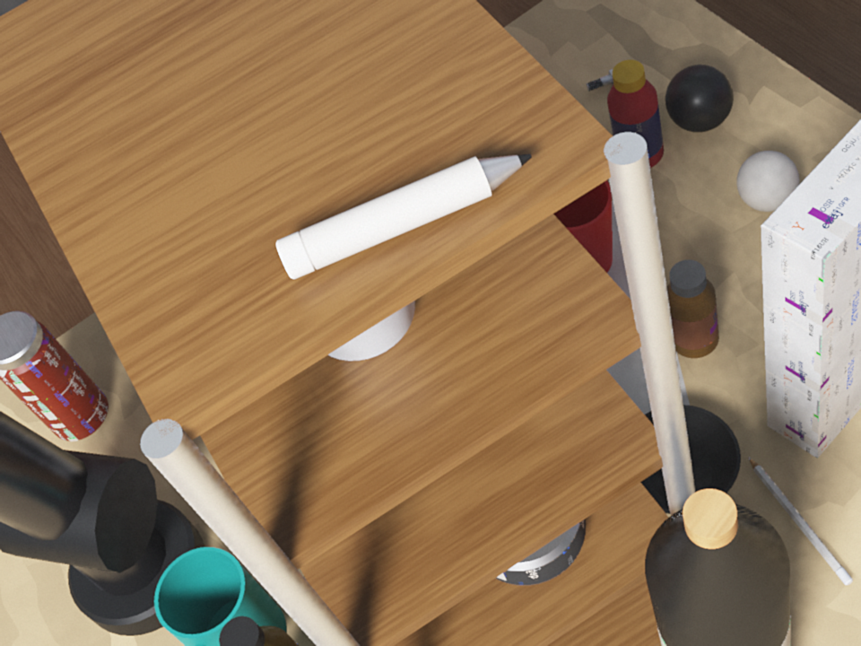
Input: How far away does the bottle at 692,309 sit from the point where this was shot?
Output: Around 42.3 in.
Input: So is the ball at 699,98 further from the camera than 120 in, would you say?
Output: nope
Input: Depth of the point at 229,279 from the viewer?
Output: I'd say 21.9 in.
Input: Please verify whether the lens is less than 30 in from the point at 227,580.
Output: nope
Input: What's the z-distance of the point at 152,148 from the camera?
Output: 24.1 in or so.
Input: What distance is the point at 70,320 from the camera at?
Output: Approximately 93.3 in.
Input: What's the z-distance of the point at 689,425 from the camera?
Output: It's roughly 42.6 in from the lens.
Input: At what distance from the camera does the point at 105,449 appear?
Output: It's 48.5 in away.
